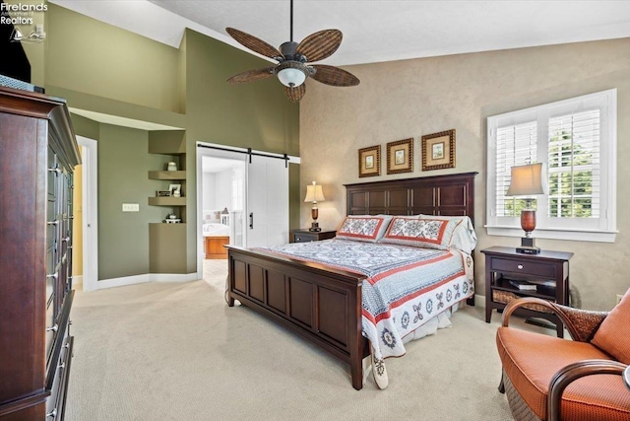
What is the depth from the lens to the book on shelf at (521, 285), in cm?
281.6
